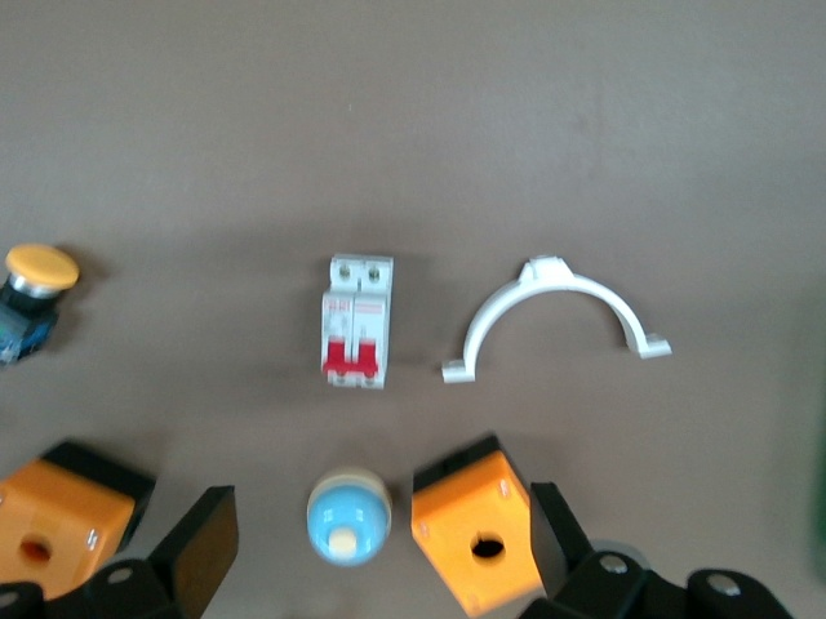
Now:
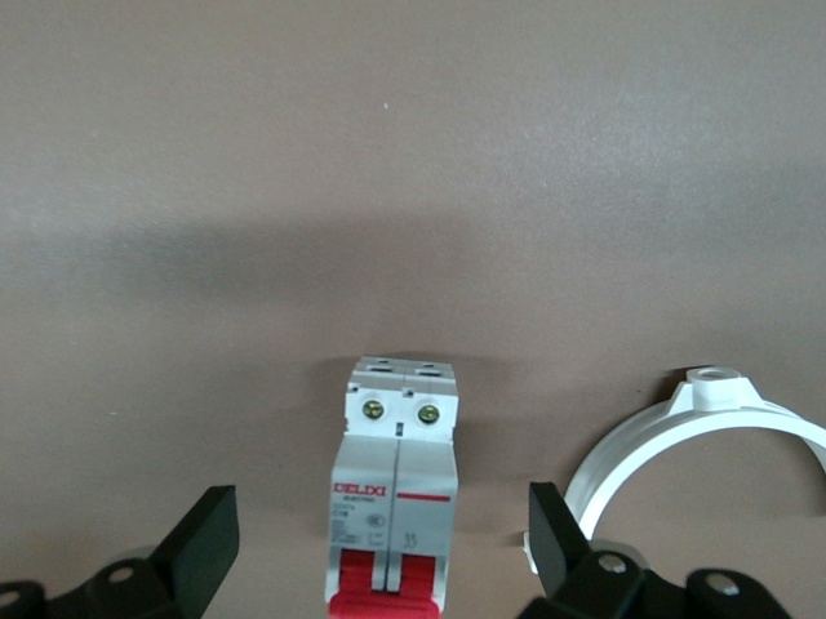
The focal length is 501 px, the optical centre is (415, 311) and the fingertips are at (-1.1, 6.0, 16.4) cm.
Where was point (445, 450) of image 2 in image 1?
[383, 291]
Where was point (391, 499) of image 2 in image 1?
[352, 308]
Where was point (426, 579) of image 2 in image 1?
[371, 353]
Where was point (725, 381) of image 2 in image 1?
[550, 261]
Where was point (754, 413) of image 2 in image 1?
[571, 281]
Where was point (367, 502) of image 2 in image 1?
[340, 311]
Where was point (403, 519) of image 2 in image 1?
[359, 319]
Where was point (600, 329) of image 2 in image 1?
[480, 235]
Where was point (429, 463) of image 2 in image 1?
[373, 295]
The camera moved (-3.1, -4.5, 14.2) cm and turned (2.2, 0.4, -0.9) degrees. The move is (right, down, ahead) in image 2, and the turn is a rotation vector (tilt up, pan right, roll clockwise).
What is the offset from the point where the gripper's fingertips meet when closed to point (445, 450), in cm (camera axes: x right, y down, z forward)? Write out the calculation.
Same point in image 1: (383, 291)
Lens distortion: small
Without the rotation = (383, 291) rotated by (-2.2, -0.4, 0.9) degrees = (380, 310)
Parallax in y = 310 - 450 = -140 px
Pixels from centre = 310 - 311 = -1 px
Depth = (focal length × move down - pixels from centre × move ahead) / parallax = (501 × (-4.5) - (-1) × 14.2) / (-140) = (-2254.5 - (-14.2)) / (-140) = -2240.3 / (-140) = 16.0 cm
Right of the camera = (x - centre x) × depth / focal length = (445 - 415) × 16.0 / 501 = 1.0 cm
Down from the camera = (y - centre y) × depth / focal length = (450 - 311) × 16.0 / 501 = 4.4 cm
Offset = (right, down, depth) - fingertips = (1.0, 4.4, 16.0) - (-1.1, 6.0, 16.4) = (2.1, -1.6, -0.4) cm
Would closing now pinch that exact spot? maybe
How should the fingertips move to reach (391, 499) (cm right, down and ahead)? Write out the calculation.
Same point in image 1: (352, 308)
Lens distortion: small
Without the rotation = (352, 308) rotated by (-2.2, -0.4, 0.9) degrees = (348, 326)
Parallax in y = 326 - 499 = -173 px
Pixels from centre = 326 - 311 = 15 px
Depth = (focal length × move down - pixels from centre × move ahead) / parallax = (501 × (-4.5) - 15 × 14.2) / (-173) = (-2254.5 - 213) / (-173) = -2467.5 / (-173) = 14.3 cm
Right of the camera = (x - centre x) × depth / focal length = (391 - 415) × 14.3 / 501 = -0.7 cm
Down from the camera = (y - centre y) × depth / focal length = (499 - 311) × 14.3 / 501 = 5.4 cm
Offset = (right, down, depth) - fingertips = (-0.7, 5.4, 14.3) - (-1.1, 6.0, 16.4) = (0.4, -0.6, -2.1) cm
Would closing now pinch that exact spot? yes
